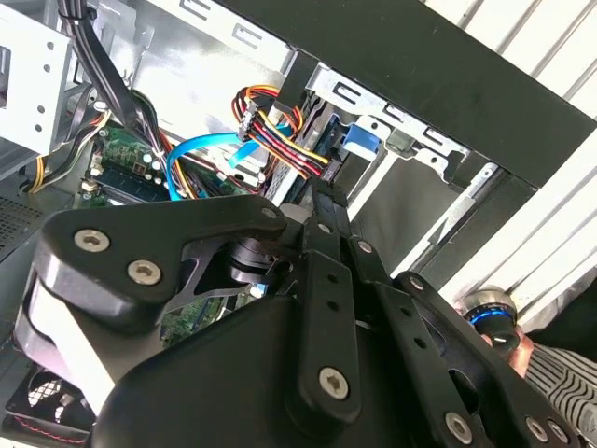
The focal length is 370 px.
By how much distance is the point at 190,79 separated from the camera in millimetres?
318

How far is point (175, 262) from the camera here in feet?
0.254

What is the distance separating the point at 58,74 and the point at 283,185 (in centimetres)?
11.7

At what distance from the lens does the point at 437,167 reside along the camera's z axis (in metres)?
0.187

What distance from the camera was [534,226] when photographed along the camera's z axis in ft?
1.287

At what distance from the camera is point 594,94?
1.051ft

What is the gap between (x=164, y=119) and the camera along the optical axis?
13.33 inches

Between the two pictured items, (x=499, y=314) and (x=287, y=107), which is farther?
(x=499, y=314)

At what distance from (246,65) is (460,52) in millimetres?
209

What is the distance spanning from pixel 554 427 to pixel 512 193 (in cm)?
12.1

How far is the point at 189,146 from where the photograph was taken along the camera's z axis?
0.217 metres

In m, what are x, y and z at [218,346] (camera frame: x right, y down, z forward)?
(-0.014, 0.023, 0.068)

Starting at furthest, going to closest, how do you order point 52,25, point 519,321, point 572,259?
point 519,321 > point 572,259 > point 52,25

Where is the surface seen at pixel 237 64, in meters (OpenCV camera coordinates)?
(-0.050, -0.133, 0.311)

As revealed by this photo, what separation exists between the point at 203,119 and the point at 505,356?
1.370ft

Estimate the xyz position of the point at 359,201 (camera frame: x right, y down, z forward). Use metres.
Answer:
(0.034, -0.012, 0.203)

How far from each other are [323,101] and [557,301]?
2.318 ft

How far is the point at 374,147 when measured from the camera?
181 mm

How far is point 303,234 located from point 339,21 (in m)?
0.083

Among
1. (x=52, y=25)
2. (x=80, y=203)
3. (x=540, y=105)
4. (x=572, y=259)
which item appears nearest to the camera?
(x=540, y=105)

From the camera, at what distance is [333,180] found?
199 millimetres

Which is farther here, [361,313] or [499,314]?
[499,314]

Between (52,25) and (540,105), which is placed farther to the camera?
(52,25)
